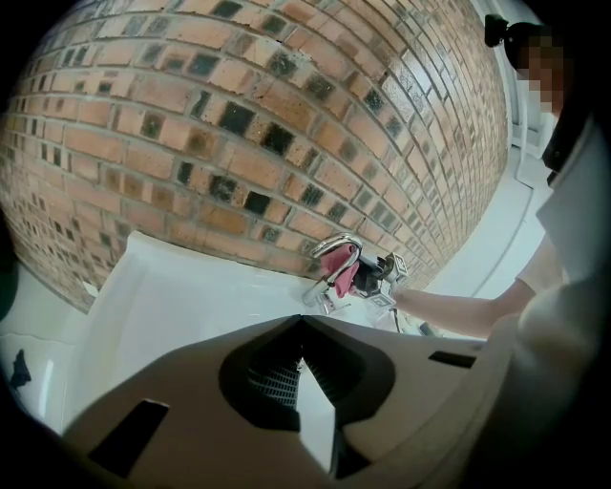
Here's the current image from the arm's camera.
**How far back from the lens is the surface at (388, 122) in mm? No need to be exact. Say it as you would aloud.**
Two hundred thirty-six millimetres

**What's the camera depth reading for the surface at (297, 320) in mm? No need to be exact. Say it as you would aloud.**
Ninety-five millimetres

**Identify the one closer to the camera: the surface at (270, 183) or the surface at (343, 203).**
The surface at (270, 183)

